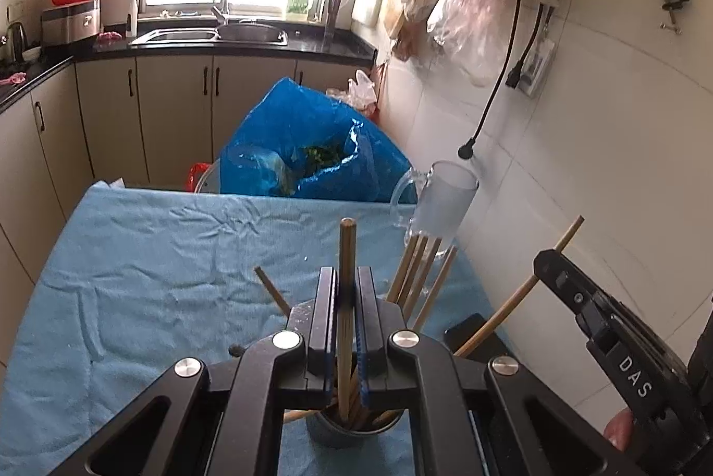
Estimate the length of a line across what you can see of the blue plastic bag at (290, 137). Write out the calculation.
Real span ≈ 39.6 cm
Edge pixels: (233, 134), (393, 143)
Span in the image = sqrt((393 - 233)^2 + (143 - 134)^2) = 160 px
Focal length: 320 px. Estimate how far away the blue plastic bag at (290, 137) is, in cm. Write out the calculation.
Depth = focal length * real span / span in the image = 320 * 39.6 / 160 = 79.2 cm
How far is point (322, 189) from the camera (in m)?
0.633
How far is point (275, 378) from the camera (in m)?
0.065
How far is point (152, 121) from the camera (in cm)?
129.5
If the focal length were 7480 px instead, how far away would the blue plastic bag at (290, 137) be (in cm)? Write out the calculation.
Depth = focal length * real span / span in the image = 7480 * 39.6 / 160 = 1851.3 cm
